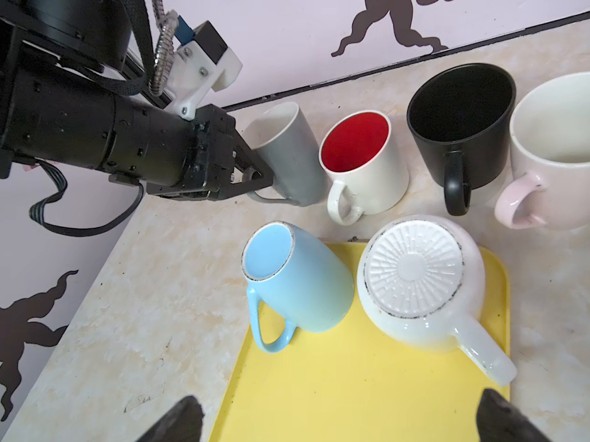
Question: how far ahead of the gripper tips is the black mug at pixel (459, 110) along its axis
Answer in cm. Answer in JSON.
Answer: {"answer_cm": 26.4}

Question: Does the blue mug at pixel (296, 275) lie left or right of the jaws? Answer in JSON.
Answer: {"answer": "left"}

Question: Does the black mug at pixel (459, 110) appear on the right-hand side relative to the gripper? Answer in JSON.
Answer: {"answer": true}

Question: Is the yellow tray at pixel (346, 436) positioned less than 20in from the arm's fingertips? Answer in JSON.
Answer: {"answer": true}

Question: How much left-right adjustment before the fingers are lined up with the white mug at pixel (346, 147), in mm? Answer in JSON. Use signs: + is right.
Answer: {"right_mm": 14}

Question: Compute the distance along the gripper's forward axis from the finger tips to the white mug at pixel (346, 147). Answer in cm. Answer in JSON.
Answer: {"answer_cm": 31.1}

